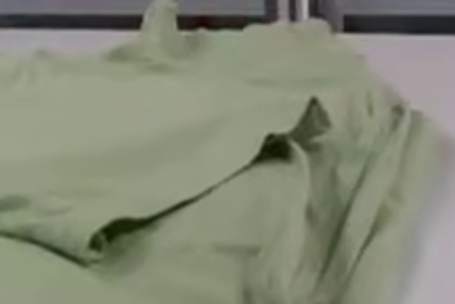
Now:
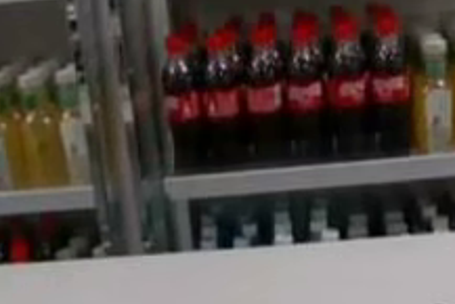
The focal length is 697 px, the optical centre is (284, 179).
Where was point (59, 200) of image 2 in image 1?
[221, 3]
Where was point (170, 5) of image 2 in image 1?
out of view
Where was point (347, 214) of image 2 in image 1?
out of view
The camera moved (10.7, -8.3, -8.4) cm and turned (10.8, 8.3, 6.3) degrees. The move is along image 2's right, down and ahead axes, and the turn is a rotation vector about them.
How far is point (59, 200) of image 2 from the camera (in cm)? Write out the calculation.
In image 1: (221, 3)
Lens distortion: small
Corrected for the turn = (221, 3) rotated by (-10.8, -8.3, -6.3) degrees = (108, 149)
Disparity in y = 149 - 200 = -51 px
Pixels from centre = 149 - 179 = -30 px
Depth = (focal length * move down - pixels from centre * move ahead) / disparity = (697 * (-8.3) - (-30) * (-8.4)) / (-51) = (-5785.1 - 252) / (-51) = -6037.1 / (-51) = 118.4 cm
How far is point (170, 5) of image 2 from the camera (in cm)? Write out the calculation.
In image 1: out of view, so can't triangulate
Depth: about 140.4 cm
